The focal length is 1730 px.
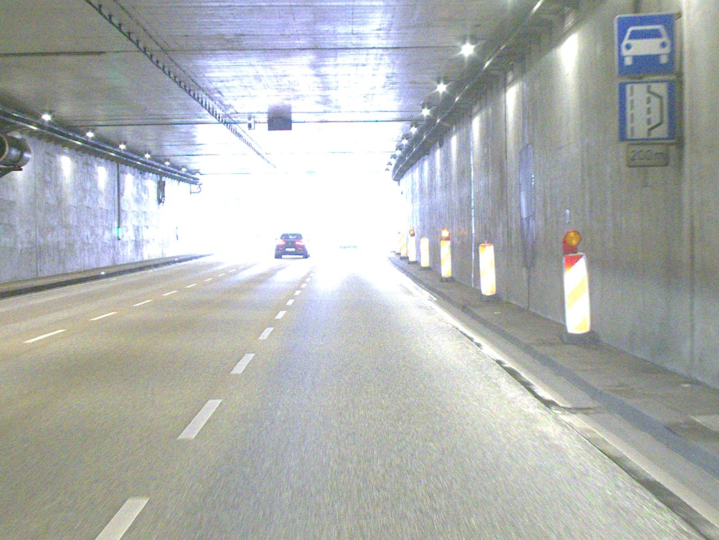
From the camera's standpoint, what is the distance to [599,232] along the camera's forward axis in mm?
23311

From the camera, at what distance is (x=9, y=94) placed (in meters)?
41.5

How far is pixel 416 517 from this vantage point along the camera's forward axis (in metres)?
9.52

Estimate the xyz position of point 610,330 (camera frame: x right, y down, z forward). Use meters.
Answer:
(3.24, 0.77, 22.25)

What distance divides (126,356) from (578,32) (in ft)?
26.9

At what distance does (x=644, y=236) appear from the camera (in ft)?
64.8

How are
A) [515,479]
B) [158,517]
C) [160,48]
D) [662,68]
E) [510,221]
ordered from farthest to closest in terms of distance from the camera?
[510,221]
[160,48]
[662,68]
[515,479]
[158,517]

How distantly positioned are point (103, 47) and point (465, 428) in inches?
817

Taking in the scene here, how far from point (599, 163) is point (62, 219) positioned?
33.4 metres

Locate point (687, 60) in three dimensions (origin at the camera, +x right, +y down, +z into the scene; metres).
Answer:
(3.10, -1.96, 16.31)

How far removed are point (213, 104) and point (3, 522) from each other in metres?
39.4

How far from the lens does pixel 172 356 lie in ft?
71.5

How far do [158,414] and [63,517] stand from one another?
5.43m

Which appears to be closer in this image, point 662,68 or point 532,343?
point 662,68

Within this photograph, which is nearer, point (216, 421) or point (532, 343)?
point (216, 421)

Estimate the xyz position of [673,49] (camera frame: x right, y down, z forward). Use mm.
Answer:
(2989, -2081, 16427)

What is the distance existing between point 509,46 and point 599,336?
13.6 metres

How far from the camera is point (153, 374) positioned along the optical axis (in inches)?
758

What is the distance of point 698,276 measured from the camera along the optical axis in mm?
16516

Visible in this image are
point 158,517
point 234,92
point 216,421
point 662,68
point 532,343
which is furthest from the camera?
point 234,92

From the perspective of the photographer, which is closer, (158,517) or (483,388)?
(158,517)

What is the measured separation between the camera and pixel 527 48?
29498mm

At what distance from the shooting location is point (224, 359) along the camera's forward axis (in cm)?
2098
